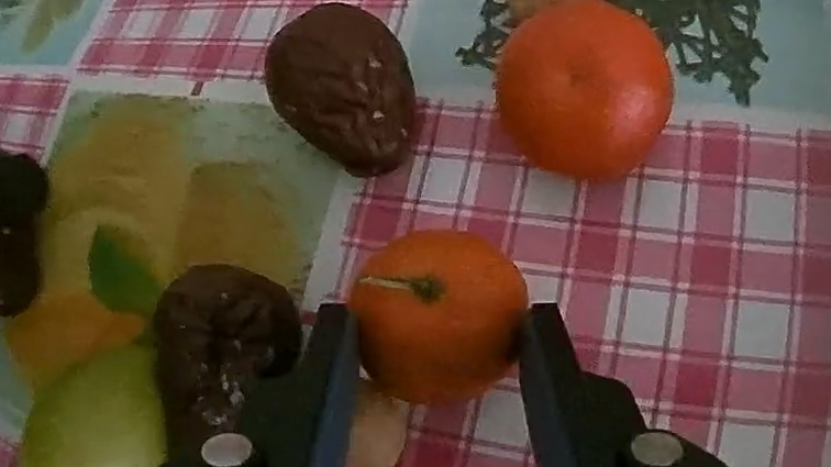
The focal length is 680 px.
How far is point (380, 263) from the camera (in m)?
0.129
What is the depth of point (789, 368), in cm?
12.5
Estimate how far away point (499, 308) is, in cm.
12.3
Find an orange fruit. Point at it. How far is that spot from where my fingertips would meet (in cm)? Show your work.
Where the fingertips would meet: pixel (436, 336), depth ≈ 12.9 cm
Orange fruit: pixel (584, 77), depth ≈ 13.4 cm
Ahead = object depth - fingertip depth = 13.4 - 12.9 = 0.5 cm
Right of the fingertips ≈ 3.0 cm
Down from the fingertips ≈ -5.1 cm
Straight-line distance = sqrt(ahead^2 + right^2 + down^2) = sqrt(0.5^2 + 3.0^2 + (-5.1)^2) = 5.9 cm
